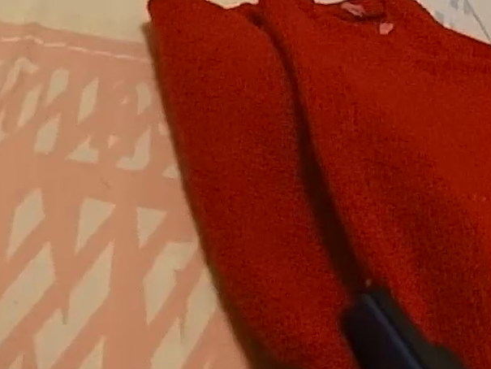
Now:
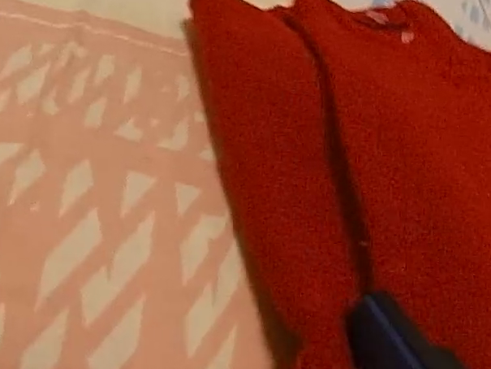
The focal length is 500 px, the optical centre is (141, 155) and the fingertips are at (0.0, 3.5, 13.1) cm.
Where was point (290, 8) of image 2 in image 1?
[256, 4]
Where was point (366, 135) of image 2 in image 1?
[346, 134]
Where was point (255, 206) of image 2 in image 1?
[225, 224]
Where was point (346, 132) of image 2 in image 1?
[322, 132]
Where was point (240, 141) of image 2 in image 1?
[206, 153]
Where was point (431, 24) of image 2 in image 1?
[410, 13]
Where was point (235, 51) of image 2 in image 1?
[198, 54]
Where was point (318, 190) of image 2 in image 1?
[294, 200]
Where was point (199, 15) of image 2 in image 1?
[158, 17]
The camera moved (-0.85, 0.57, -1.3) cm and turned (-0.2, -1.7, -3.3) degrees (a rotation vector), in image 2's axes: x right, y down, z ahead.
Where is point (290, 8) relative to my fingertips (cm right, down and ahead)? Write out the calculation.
Same point in image 1: (256, 4)
Lens distortion: too large to triangulate
Depth ≈ 20.9 cm
Right of the camera ≈ 6.6 cm
Down from the camera ≈ -6.6 cm
From the fingertips = (right, down, depth) - fingertips = (6.6, -6.6, 20.9) - (0.0, 3.5, 13.1) = (6.6, -10.1, 7.8) cm
Between the fingers? no
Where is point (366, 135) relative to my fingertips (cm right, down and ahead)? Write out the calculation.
Same point in image 1: (346, 134)
Lens distortion: too large to triangulate
Depth ≈ 14.1 cm
Right of the camera ≈ 6.9 cm
Down from the camera ≈ -0.6 cm
From the fingertips = (right, down, depth) - fingertips = (6.9, -0.6, 14.1) - (0.0, 3.5, 13.1) = (6.9, -4.1, 1.0) cm
Between the fingers? no
